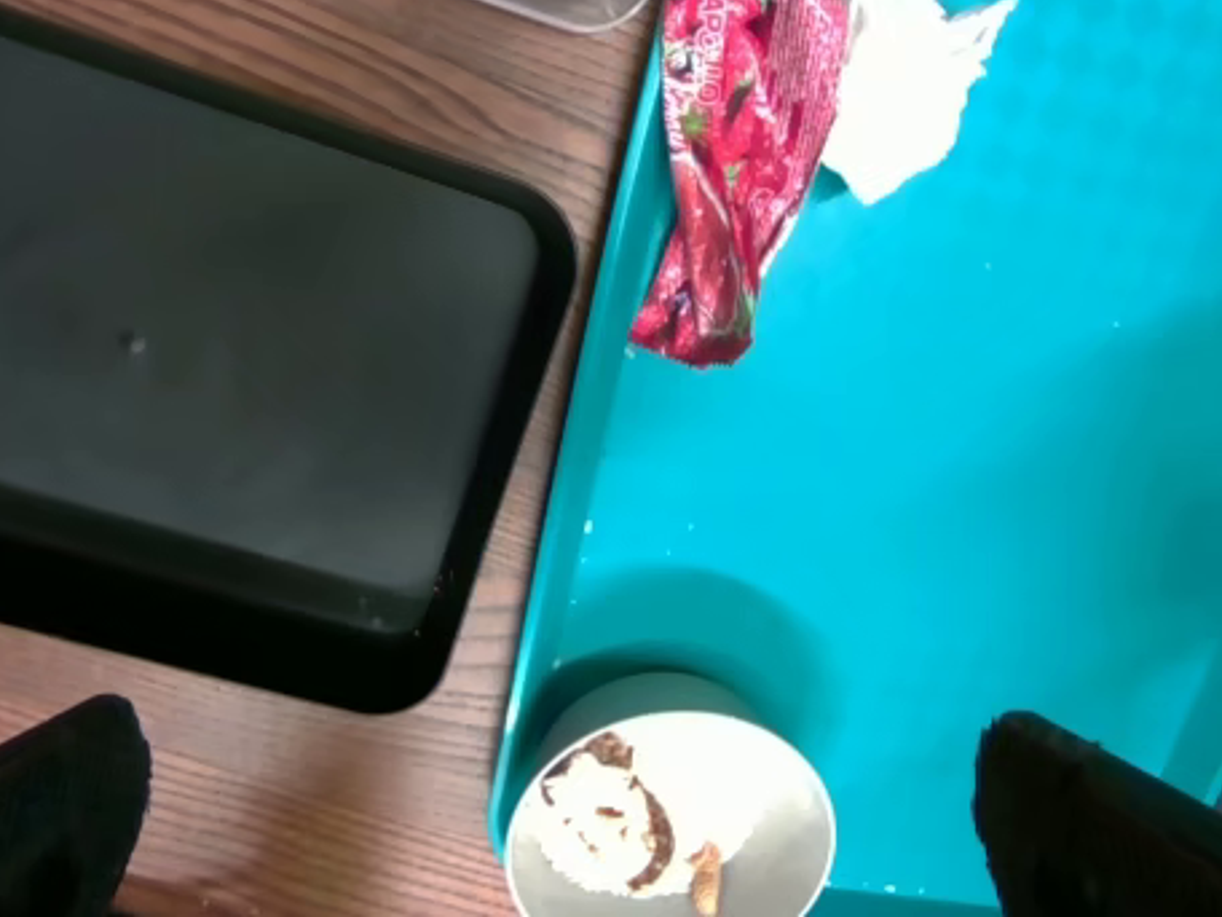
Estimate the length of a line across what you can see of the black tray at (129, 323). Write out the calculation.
Actual span ≈ 19.4 cm
Opposite edges: (15, 622), (154, 60)
Span in the image = √((154 − 15)² + (622 − 60)²) = 579 px
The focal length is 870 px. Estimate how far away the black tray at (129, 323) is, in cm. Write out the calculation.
Distance from the camera = focal length × actual span / span in the image = 870 × 19.4 / 579 = 29.2 cm
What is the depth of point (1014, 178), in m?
0.299
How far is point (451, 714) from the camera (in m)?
0.351
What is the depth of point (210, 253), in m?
0.290
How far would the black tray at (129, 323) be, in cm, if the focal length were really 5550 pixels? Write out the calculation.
Distance from the camera = focal length × actual span / span in the image = 5550 × 19.4 / 579 = 186.0 cm
